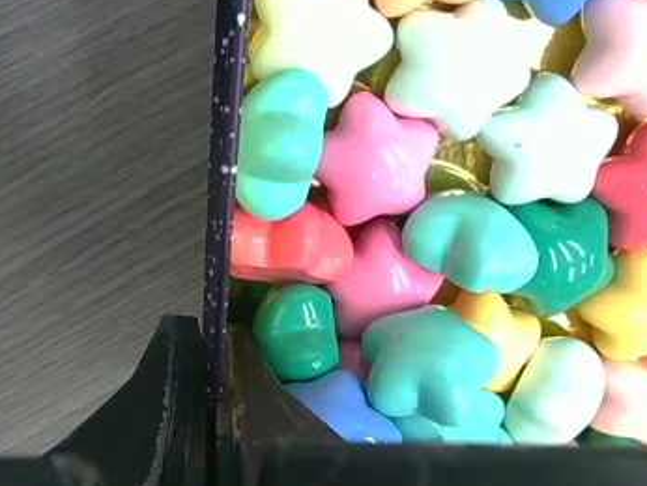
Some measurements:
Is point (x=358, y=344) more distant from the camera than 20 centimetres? No.
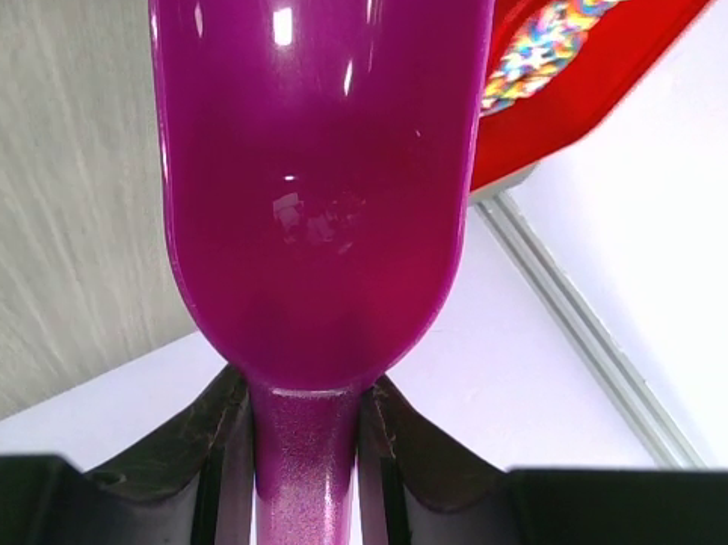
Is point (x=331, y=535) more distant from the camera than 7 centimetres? Yes.
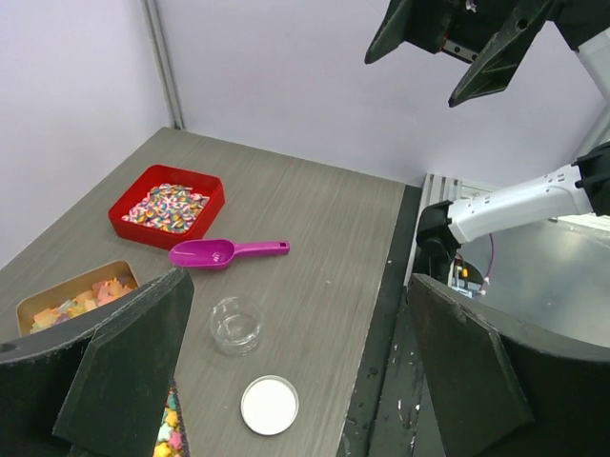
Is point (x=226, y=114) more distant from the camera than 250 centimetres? No.
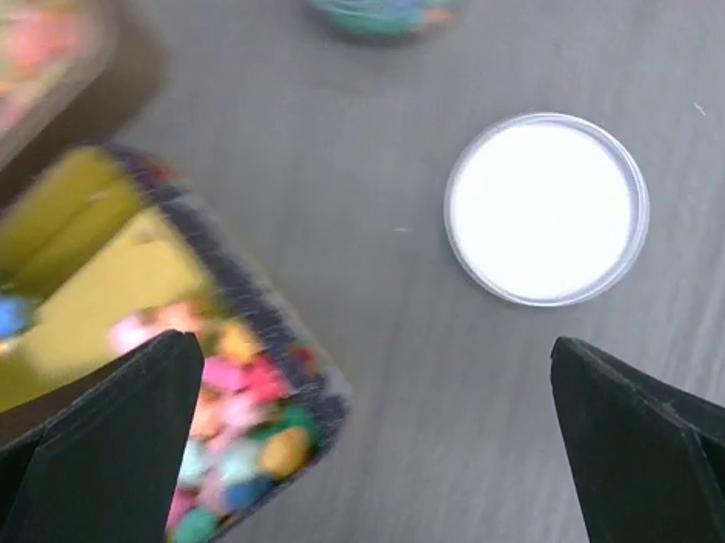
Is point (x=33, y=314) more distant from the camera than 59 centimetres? No.
